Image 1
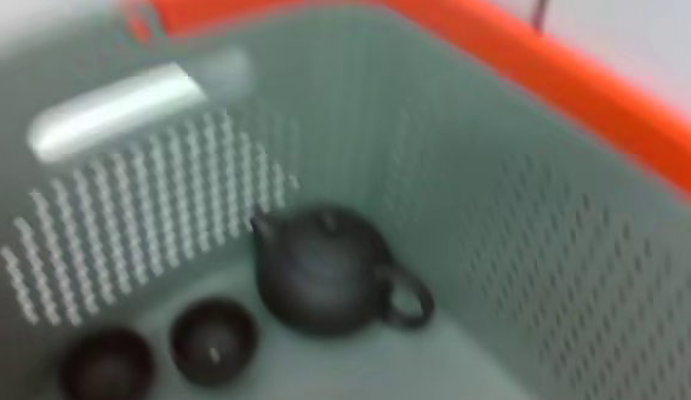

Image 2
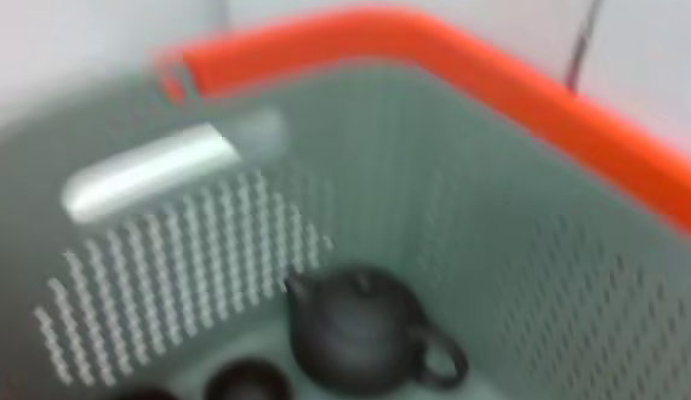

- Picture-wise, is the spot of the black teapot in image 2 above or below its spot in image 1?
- Below.
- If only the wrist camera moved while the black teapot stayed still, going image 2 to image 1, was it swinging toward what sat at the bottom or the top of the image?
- The bottom.
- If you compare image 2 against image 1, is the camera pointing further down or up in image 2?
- Up.
